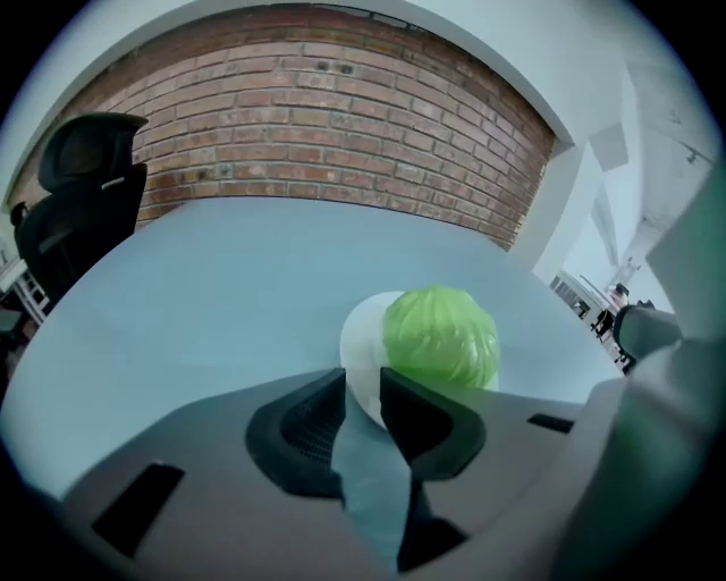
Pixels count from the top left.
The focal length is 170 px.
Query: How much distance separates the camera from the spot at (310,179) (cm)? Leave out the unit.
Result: 47.8
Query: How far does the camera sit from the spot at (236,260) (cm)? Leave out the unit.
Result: 20.8
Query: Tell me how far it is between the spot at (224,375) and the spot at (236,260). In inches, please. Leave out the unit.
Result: 6.6
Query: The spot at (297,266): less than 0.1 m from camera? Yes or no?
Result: no
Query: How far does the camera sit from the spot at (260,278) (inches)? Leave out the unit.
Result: 7.5
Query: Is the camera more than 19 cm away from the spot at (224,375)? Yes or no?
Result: no
